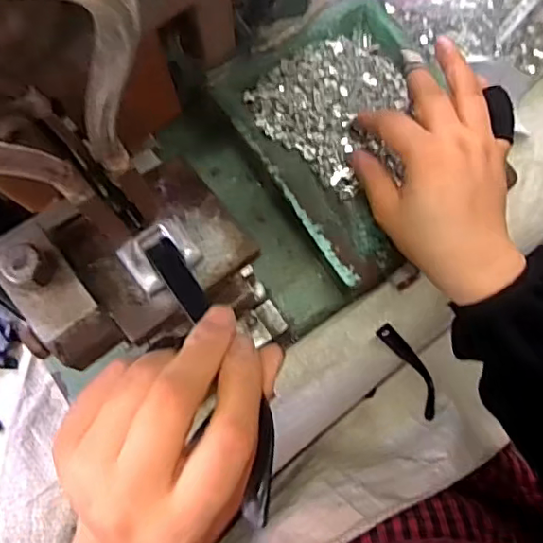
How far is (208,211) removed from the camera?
30.1 cm

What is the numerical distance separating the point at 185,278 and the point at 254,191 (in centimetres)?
20.1

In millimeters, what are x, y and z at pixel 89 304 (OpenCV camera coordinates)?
(-87, 16, 276)

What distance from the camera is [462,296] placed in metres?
0.367

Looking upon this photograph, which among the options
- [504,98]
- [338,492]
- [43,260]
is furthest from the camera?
[338,492]

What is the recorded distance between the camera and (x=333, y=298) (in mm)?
436

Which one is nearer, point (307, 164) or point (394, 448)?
point (307, 164)

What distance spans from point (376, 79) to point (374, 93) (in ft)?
0.040

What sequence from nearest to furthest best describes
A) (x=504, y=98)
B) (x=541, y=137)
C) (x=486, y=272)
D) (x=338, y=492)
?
1. (x=486, y=272)
2. (x=504, y=98)
3. (x=338, y=492)
4. (x=541, y=137)

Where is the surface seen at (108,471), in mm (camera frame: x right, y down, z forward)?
(-60, 74, 213)

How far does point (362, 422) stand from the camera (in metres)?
0.566

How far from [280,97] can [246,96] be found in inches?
1.05

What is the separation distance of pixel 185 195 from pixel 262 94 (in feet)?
0.590

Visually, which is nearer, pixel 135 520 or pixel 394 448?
pixel 135 520

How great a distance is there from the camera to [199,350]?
227 millimetres

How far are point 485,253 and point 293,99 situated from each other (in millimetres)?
193

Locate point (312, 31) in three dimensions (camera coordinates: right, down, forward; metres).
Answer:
(0.033, -0.193, 0.463)

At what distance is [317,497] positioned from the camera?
0.486 m

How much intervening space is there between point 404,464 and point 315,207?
24.3 centimetres

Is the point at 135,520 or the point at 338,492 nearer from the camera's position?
the point at 135,520

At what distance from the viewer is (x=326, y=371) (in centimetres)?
46.8

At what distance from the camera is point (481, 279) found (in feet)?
1.174

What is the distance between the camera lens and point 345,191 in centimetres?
43.9
